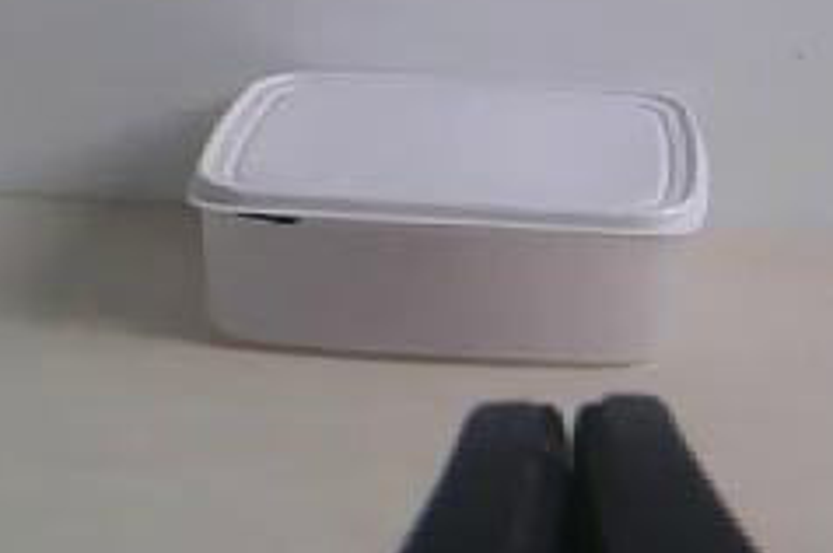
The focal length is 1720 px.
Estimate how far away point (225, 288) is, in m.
0.619
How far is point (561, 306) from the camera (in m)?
0.616
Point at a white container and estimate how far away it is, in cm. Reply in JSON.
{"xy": [386, 211], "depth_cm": 60.2}
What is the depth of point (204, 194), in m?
0.608
